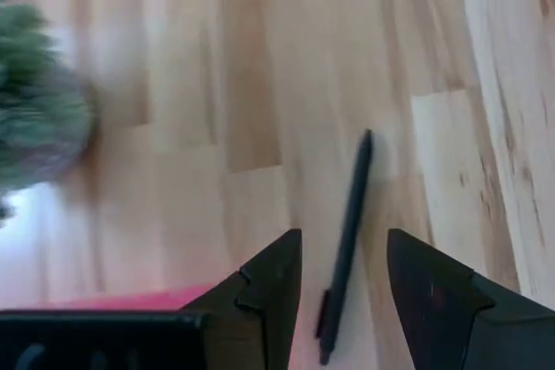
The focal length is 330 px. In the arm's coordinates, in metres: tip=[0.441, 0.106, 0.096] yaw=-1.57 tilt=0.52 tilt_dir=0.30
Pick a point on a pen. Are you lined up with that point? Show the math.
Pen: pixel (348, 231)
Where the gripper would land: (363, 241)
Gap right in the picture ≈ -0.008 m
Gap up in the picture ≈ 0.006 m
Picture right, in the arm's axes = (cos(yaw), sin(yaw)) = (cos(-1.57), sin(-1.57)) = (0.001, -1.000)
Picture up, in the arm's axes = (-sin(yaw), cos(yaw)) = (1.000, 0.001)
Move = gap right · picture right + gap up · picture up = -0.008 · (0.001, -1.000) + 0.006 · (1.000, 0.001) = (0.006, 0.008) m
Target = tip + move = (0.441, 0.106) + (0.006, 0.008) = (0.447, 0.114) m
Length of the move = √(0.006² + 0.008²) = 0.010 m
Lined up (within 0.02 m)? 0.010 < 0.02, so yes
